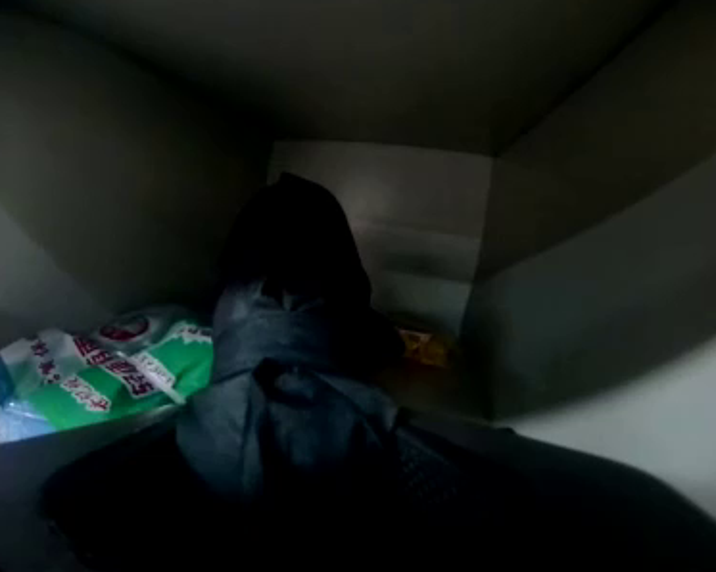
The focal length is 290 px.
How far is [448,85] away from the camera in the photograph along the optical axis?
0.585ft

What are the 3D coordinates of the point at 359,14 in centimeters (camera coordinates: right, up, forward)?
(0.8, 13.6, 11.3)

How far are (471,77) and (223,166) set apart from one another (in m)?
0.235

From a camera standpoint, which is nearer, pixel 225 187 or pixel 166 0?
pixel 166 0

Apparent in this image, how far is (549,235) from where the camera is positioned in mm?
192

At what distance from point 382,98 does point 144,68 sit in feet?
0.610

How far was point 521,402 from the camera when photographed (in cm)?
18.9

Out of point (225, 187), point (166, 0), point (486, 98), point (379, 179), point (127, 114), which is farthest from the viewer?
point (379, 179)

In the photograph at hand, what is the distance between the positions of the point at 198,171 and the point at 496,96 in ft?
0.833

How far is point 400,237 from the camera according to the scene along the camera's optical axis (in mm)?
349

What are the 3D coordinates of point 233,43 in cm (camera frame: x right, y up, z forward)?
(-7.0, 15.1, 13.2)

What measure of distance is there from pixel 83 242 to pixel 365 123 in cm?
26.6

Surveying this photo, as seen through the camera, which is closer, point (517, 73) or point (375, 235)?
point (517, 73)

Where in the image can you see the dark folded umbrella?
(286, 333)

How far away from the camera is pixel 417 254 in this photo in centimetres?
35.2

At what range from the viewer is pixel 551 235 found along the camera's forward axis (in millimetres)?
189

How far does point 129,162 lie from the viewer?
150 mm

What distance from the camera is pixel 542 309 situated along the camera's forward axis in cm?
18.9
